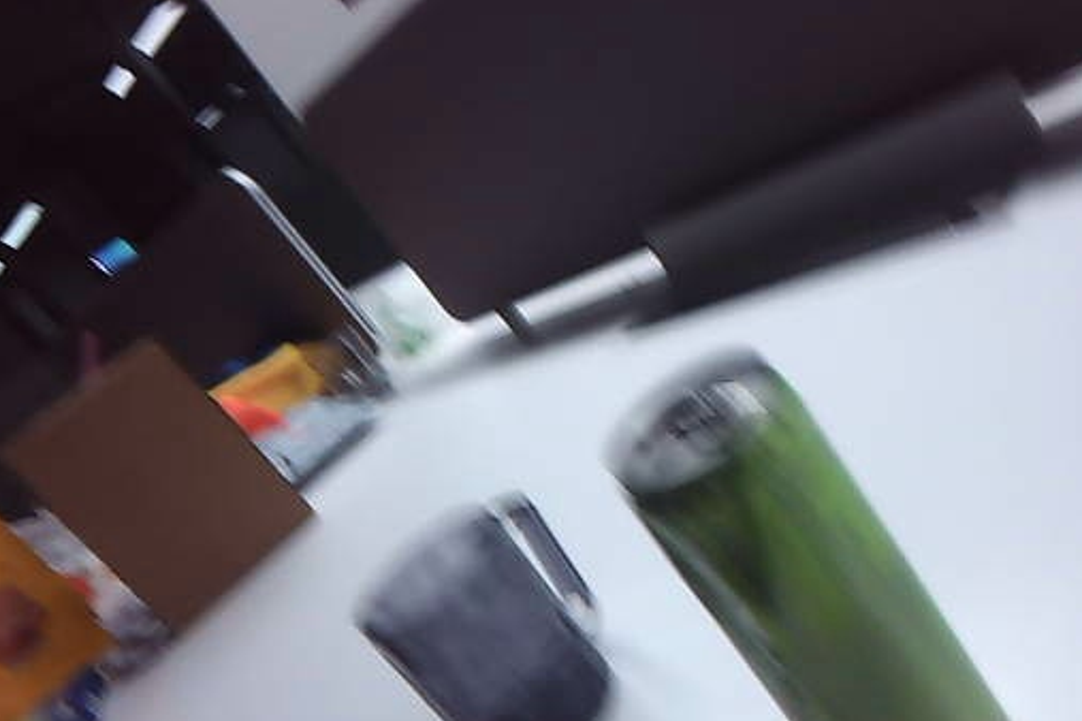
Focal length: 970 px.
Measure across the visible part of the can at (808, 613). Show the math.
True size ~ 5.4 cm
Edges: (745, 656), (902, 552)
Size in pixels = sqrt((902 - 745)**2 + (656 - 552)**2) = 188 px
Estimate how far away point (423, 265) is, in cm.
116.8
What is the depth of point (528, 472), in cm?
73.0
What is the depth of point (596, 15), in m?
0.80
